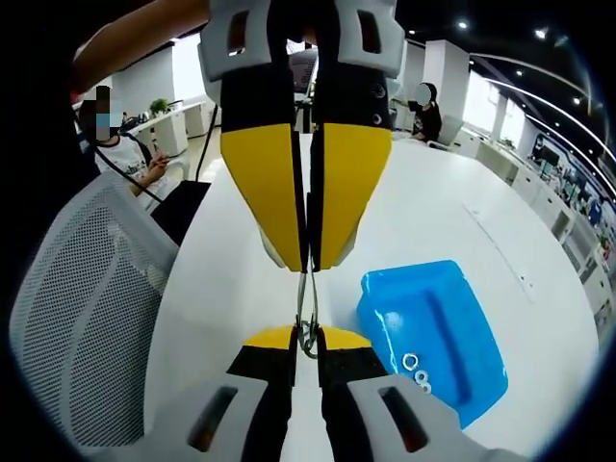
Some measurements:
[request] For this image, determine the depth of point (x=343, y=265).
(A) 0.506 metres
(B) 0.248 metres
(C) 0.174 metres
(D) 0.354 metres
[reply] B
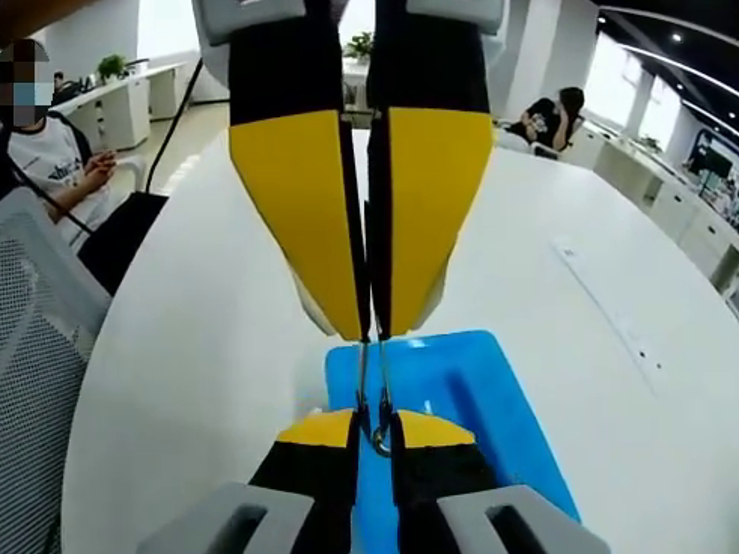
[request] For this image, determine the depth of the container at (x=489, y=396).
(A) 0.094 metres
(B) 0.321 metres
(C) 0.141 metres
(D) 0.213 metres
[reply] D
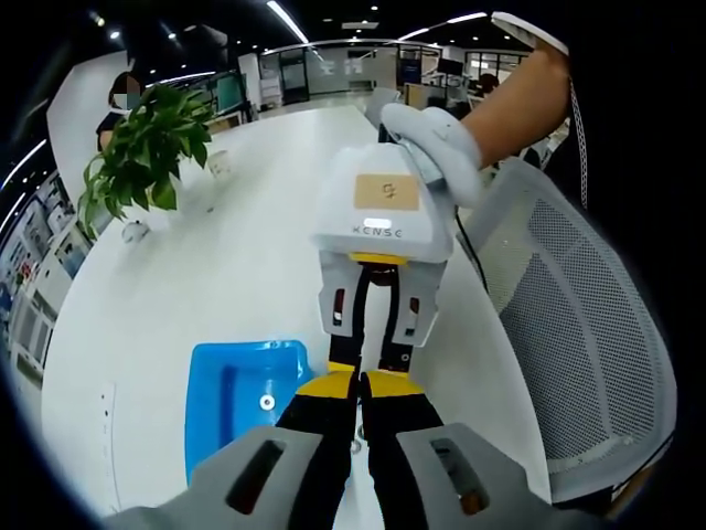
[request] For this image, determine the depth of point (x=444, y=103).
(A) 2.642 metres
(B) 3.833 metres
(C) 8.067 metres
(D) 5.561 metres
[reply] B
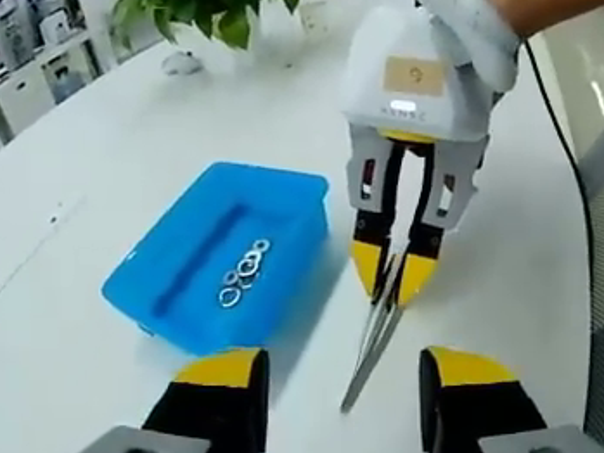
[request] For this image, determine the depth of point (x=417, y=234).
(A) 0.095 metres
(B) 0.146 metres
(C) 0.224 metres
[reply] C
